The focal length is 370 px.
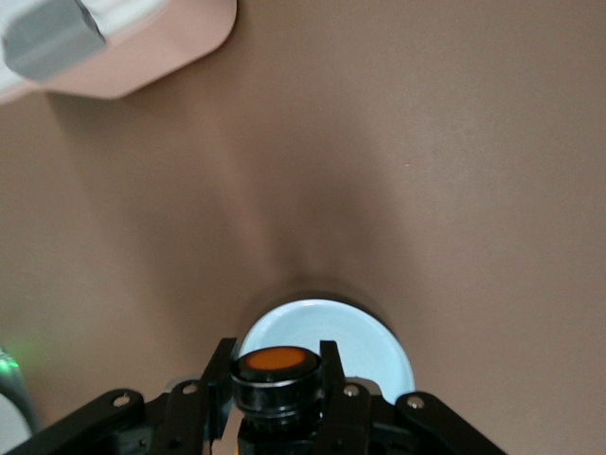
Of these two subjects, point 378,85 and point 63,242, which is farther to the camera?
point 63,242

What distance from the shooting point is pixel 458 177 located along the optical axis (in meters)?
0.339

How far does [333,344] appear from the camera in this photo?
15.2 cm

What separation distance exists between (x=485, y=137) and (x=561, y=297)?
0.163 m

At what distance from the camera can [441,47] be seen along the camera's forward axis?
32.5cm

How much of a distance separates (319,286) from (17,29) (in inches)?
12.30

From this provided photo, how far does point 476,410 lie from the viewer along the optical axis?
0.369 meters

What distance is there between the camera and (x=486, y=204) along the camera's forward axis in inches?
13.26

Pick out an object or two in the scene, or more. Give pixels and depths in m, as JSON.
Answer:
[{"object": "light blue dish", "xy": [354, 339], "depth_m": 0.379}, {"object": "orange switch", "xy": [275, 363], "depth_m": 0.143}]

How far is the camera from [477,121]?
328 mm

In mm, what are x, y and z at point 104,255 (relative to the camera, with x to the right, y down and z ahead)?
(-241, 32, 436)

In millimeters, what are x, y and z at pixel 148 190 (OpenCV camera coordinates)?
(-177, -44, 410)

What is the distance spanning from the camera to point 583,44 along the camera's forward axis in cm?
30.2

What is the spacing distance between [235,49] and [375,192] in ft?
0.655

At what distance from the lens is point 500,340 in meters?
0.353

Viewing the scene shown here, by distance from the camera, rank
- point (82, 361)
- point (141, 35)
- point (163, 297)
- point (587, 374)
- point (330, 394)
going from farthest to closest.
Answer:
point (82, 361) > point (163, 297) > point (587, 374) > point (141, 35) > point (330, 394)

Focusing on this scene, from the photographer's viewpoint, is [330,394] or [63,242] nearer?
[330,394]

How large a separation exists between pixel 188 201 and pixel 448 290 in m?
0.286
